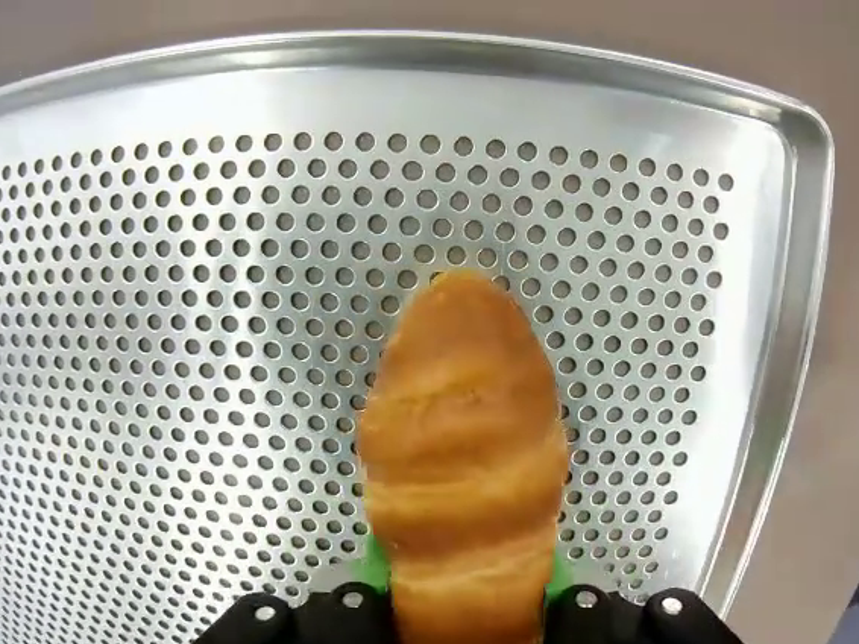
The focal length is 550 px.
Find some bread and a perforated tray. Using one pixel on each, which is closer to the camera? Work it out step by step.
Bread: at (460, 429), depth ≈ 10.2 cm
Perforated tray: at (210, 224), depth ≈ 13.4 cm
Comparison: 10.2 < 13.4
Answer: bread
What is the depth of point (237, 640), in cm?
8.4
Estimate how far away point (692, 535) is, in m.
0.170
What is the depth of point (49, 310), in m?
0.139
